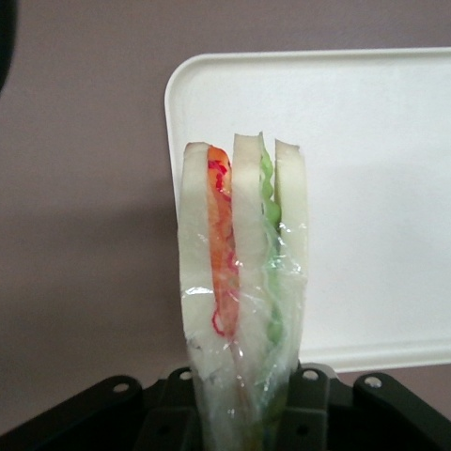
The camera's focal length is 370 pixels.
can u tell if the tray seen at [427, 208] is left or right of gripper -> Confirmed: right.
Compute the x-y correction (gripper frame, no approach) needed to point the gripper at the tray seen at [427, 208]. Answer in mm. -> The gripper should go 138 mm right and 46 mm up.
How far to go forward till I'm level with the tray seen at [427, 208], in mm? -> Estimated 152 mm.
